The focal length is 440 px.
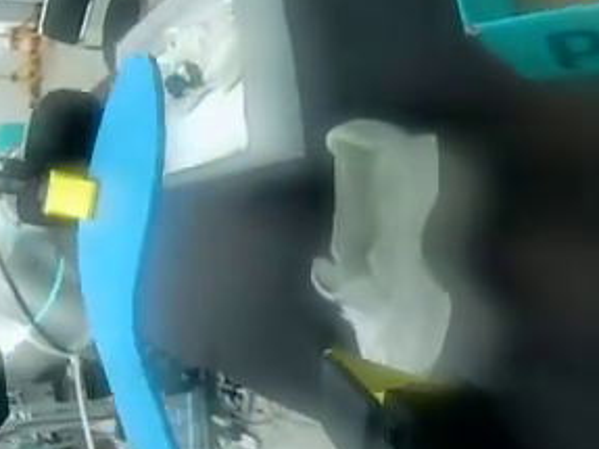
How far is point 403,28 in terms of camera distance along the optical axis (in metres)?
0.457

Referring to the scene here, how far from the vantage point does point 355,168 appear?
16.13 inches

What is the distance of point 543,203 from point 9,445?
2.380 m

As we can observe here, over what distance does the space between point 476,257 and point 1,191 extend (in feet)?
1.429

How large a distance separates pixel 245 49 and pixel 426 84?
0.230 metres

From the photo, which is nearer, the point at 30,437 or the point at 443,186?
the point at 443,186

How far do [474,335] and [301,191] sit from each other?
29.7cm

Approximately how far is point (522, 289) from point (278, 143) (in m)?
0.339

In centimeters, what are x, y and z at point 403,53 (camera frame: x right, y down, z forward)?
(12.7, -18.5, 46.4)

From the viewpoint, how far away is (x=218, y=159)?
563 millimetres

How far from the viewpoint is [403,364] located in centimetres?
43.7

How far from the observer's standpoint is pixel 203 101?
734 millimetres

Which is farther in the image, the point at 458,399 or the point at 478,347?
the point at 478,347

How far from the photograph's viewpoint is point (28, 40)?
3.865 meters

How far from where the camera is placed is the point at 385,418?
0.270 feet

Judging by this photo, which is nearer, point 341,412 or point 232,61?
point 341,412

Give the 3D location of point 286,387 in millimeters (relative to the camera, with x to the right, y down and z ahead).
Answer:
(-9, 247, 645)

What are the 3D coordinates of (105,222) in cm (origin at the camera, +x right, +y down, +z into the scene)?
(-10.0, 0.0, 21.3)

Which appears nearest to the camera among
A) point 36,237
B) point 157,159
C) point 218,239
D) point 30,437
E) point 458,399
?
point 458,399

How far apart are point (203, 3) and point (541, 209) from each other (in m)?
0.534

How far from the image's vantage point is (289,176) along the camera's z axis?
24.09 inches

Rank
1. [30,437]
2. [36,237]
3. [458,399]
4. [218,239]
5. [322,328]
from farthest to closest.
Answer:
[30,437], [218,239], [322,328], [36,237], [458,399]

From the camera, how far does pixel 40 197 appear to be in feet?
0.918
